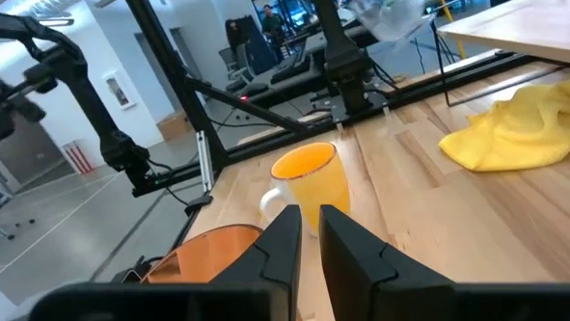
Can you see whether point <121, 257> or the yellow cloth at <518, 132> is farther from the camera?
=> Point <121, 257>.
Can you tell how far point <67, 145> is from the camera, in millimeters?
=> 4868 mm.
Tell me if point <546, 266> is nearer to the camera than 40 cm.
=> Yes.
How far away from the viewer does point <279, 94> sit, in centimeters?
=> 113.3 cm.
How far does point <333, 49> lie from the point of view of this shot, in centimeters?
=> 67.1 cm.
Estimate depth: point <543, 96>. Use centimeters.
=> 41.4 cm.
